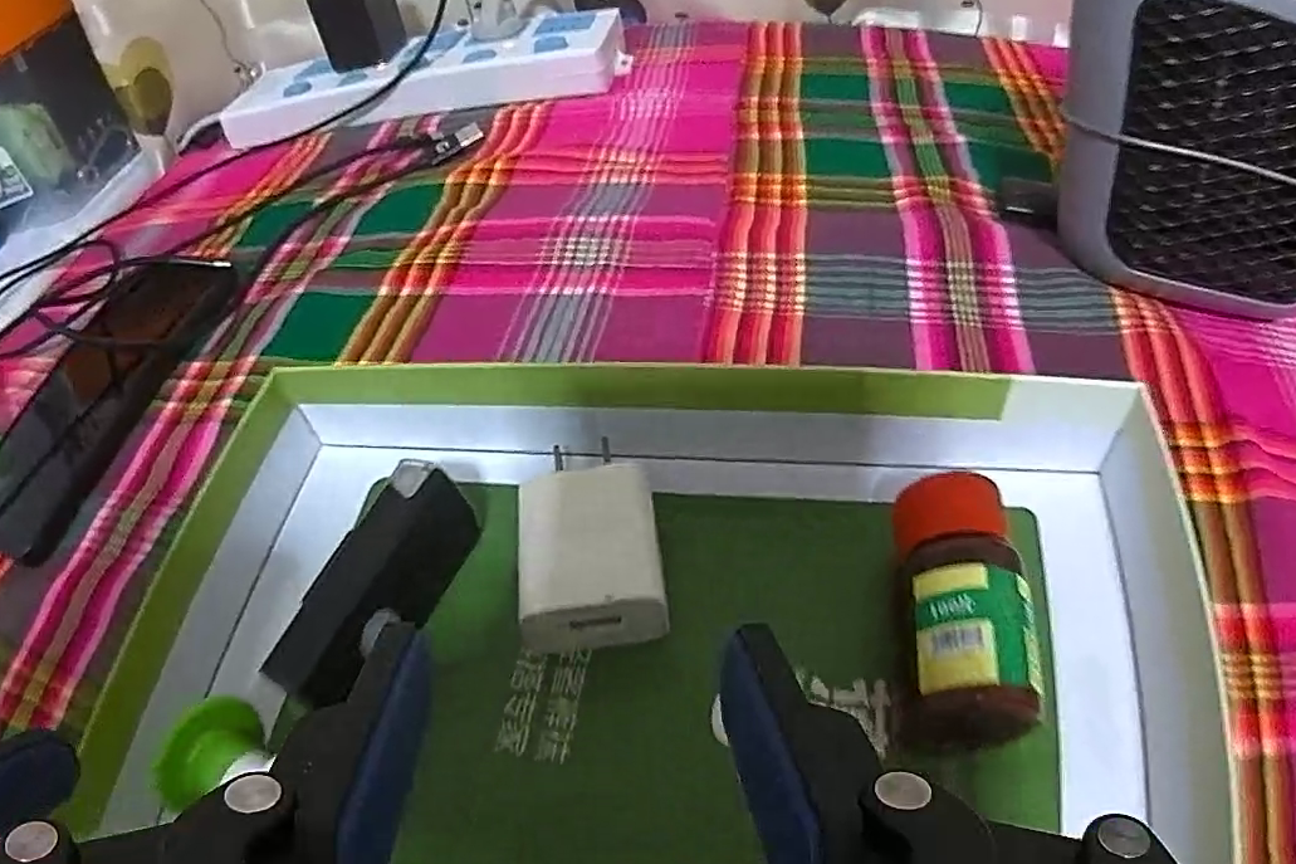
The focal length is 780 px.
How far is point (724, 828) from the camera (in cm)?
14.4
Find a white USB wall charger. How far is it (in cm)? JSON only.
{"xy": [591, 565], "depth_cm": 16.9}
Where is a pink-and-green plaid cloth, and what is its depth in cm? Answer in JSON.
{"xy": [827, 210], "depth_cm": 27.4}
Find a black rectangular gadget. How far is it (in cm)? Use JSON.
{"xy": [375, 587], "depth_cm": 17.1}
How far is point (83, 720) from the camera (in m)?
0.189
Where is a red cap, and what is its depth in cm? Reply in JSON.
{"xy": [950, 511], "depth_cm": 14.8}
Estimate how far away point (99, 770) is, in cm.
14.7
